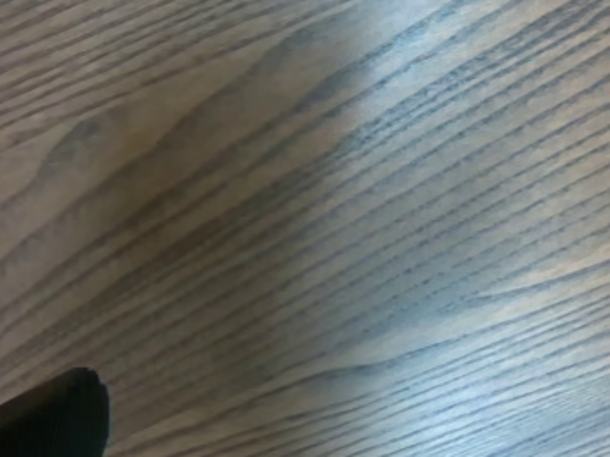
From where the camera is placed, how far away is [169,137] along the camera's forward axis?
0.691ft

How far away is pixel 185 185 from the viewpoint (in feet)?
0.707

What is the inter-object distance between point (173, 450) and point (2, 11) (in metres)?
0.177

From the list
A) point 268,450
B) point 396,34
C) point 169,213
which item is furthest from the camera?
point 268,450

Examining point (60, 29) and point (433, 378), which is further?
point (433, 378)

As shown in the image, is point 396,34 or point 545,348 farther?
point 545,348

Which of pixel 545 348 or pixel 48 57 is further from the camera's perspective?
pixel 545 348

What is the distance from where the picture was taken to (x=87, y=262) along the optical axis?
0.226 metres

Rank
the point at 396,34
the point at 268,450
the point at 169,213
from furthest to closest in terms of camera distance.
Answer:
the point at 268,450 > the point at 169,213 > the point at 396,34

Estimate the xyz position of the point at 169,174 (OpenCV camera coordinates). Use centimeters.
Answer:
(-4.8, -2.0, 21.5)

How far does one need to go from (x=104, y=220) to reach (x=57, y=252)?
2.2 cm

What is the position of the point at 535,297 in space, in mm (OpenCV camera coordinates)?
(93, 28, 222)

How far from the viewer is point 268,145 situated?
0.210 meters

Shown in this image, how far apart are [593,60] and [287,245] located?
0.133 m

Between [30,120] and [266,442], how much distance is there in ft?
0.502

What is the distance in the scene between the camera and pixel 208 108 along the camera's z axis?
0.207m

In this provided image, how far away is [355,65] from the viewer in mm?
200

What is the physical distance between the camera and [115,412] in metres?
0.244

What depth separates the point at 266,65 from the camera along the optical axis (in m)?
0.202

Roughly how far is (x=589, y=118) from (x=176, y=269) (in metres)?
0.166

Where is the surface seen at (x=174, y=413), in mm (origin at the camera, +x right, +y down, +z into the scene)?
(-51, 74, 243)

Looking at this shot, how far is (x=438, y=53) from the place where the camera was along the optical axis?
0.647 ft
